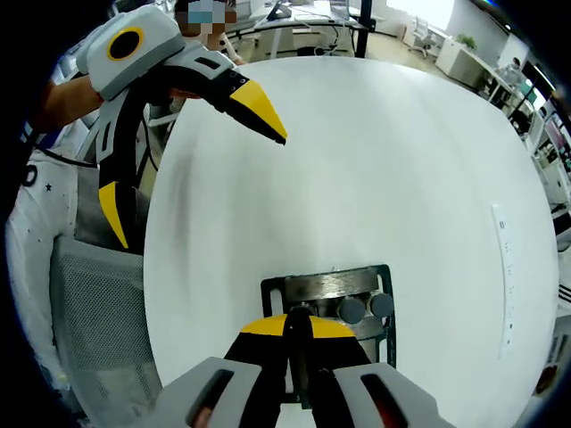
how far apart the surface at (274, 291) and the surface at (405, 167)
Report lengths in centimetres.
~23.4 centimetres.
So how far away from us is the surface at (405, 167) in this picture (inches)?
~8.8 inches.
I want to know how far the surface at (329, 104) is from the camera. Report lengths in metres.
~0.267 metres.
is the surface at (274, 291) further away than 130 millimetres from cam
Yes.
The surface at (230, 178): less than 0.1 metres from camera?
No.
